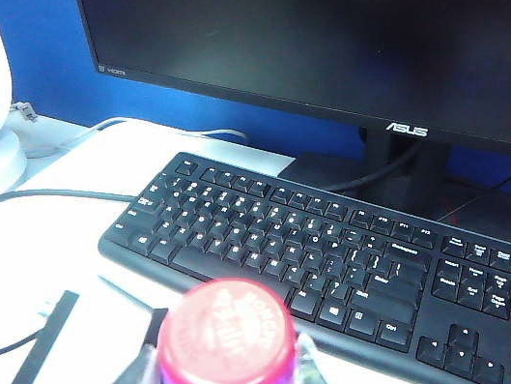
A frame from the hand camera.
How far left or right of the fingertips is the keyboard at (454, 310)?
Right 15.3cm.
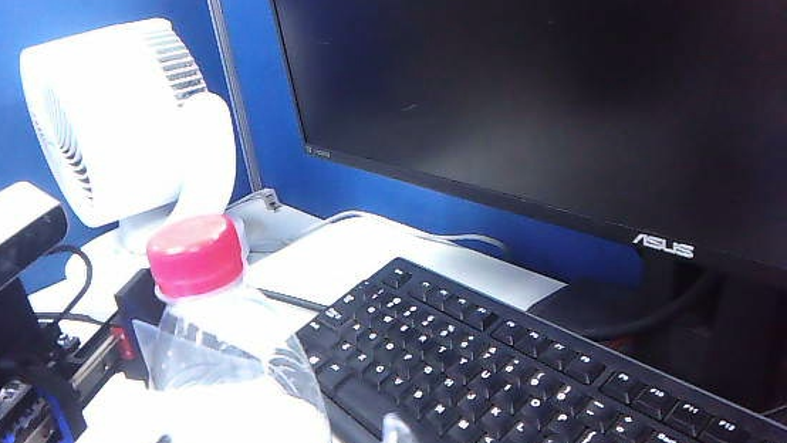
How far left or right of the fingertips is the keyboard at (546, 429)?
Right 12.4cm.
